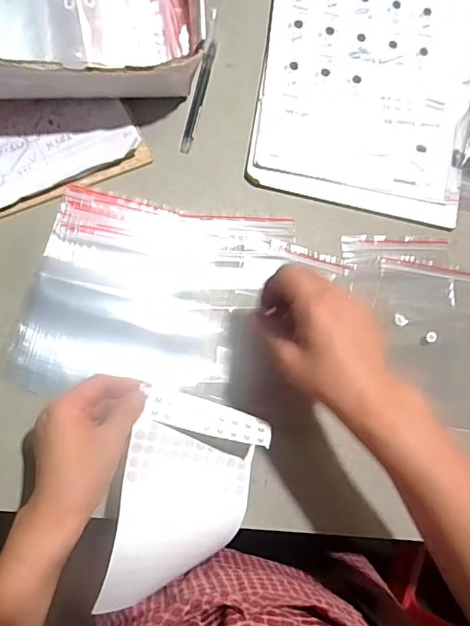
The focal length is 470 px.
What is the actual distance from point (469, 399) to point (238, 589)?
310 mm

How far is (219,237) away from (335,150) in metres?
0.154

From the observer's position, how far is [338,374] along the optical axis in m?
0.358

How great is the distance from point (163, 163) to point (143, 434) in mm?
265

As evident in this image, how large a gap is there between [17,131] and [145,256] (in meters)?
0.166

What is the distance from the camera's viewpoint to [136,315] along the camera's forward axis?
0.431 m

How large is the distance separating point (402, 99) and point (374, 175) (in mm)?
94

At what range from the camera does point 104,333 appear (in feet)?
1.386

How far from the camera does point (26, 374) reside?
0.404m

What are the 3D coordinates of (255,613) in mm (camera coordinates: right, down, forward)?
(15, 218, 322)

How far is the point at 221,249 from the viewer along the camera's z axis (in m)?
0.478

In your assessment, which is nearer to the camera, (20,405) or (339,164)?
(20,405)

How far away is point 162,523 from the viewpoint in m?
0.384

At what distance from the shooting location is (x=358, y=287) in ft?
1.667

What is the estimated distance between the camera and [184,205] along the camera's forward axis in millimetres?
477

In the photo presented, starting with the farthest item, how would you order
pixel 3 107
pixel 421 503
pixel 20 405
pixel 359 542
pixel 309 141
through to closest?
1. pixel 359 542
2. pixel 309 141
3. pixel 3 107
4. pixel 20 405
5. pixel 421 503

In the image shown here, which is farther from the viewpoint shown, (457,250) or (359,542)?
(359,542)

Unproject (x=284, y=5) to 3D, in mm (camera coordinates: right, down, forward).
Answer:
(45, -313, 550)

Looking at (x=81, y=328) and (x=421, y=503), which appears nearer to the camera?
(x=421, y=503)

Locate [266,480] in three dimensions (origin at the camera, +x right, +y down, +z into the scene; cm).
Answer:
(2.8, 16.0, 43.9)

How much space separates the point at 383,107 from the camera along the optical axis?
1.826 ft

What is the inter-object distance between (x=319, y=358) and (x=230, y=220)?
0.630ft

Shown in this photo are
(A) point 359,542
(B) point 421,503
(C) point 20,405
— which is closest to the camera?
(B) point 421,503
